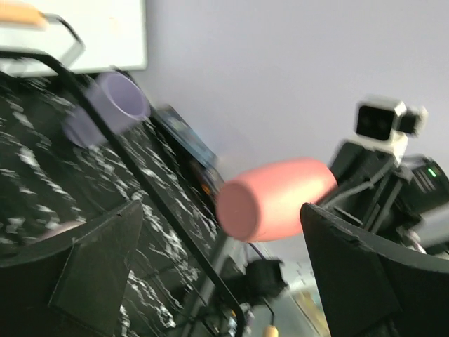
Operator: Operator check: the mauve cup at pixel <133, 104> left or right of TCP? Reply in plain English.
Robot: The mauve cup at pixel <133, 104> is positioned to the gripper's left.
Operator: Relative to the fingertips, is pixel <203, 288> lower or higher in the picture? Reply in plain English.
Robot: In the picture, pixel <203, 288> appears lower than the fingertips.
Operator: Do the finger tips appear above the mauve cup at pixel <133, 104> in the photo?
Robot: No.
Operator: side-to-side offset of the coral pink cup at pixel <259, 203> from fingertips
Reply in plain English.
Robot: Laterally, the coral pink cup at pixel <259, 203> lies away from the gripper tips by 2.8 cm to the right.
